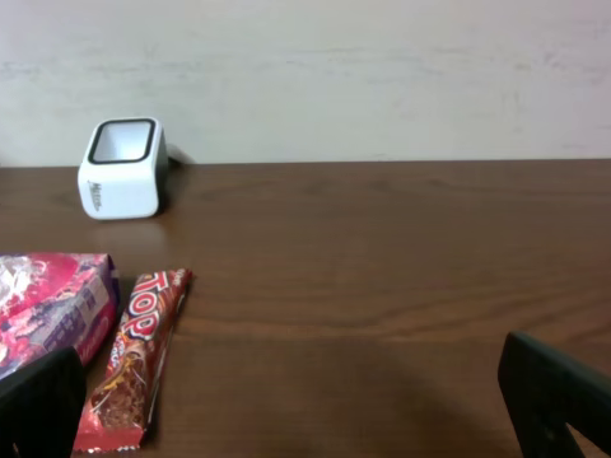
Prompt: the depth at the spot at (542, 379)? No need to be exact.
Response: I'd estimate 3 inches.

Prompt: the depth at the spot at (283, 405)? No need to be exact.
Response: I'd estimate 11 inches.

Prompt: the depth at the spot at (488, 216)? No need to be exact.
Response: I'd estimate 18 inches.

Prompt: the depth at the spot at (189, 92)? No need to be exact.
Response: I'd estimate 22 inches.

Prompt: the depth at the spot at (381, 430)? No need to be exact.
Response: I'd estimate 10 inches.

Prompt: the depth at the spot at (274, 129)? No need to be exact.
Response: I'd estimate 23 inches.

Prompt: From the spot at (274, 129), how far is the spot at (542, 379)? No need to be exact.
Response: Estimated: 21 inches.

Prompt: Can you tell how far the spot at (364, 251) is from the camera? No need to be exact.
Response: 16 inches.

